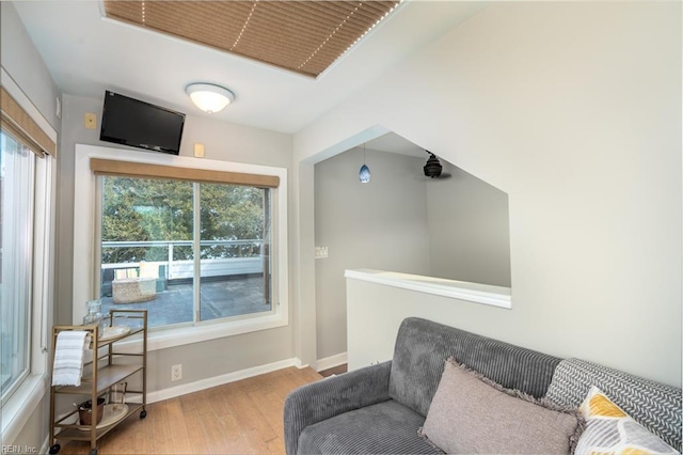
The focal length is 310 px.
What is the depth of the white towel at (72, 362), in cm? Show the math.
Edge pixels: (73, 330), (66, 386)
Physical span ≈ 34.1 cm
Span in the image = √((73 − 66)² + (386 − 330)²) = 56 px
Distance from the camera = focal length × physical span / span in the image = 310 × 34.1 / 56 = 188.8 cm
